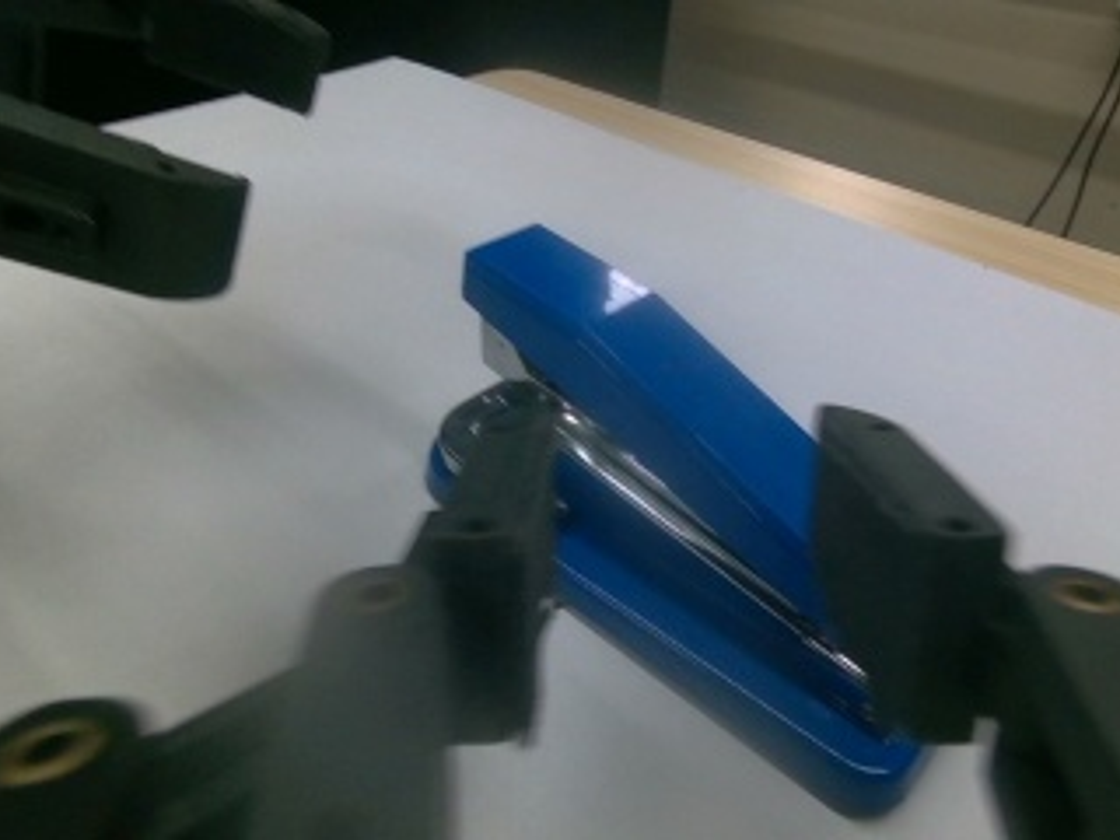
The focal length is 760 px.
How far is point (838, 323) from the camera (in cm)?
26.1
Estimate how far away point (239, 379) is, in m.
0.230
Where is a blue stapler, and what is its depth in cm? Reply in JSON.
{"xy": [684, 456], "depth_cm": 14.6}
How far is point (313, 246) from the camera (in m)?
0.296
